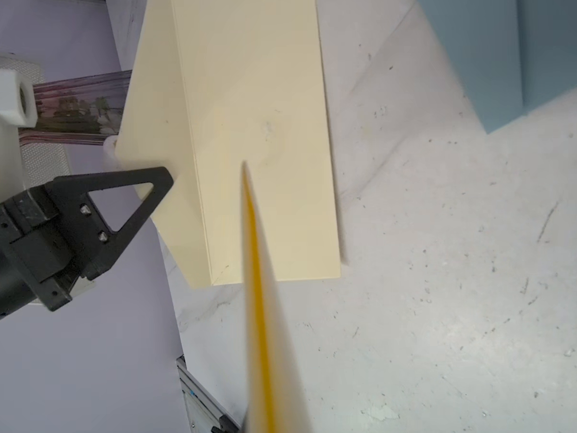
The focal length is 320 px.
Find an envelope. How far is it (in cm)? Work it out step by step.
Location: (254, 113)
Edges: (117, 136), (327, 115)
Size in the image = √((327 − 117)² + (136 − 115)²) = 211 px
Actual size ≈ 15.8 cm
Depth = focal length × actual size / size in the image = 320 × 15.8 / 211 = 24.0 cm
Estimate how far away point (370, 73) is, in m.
0.21
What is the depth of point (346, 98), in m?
0.23
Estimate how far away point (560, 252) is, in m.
0.15
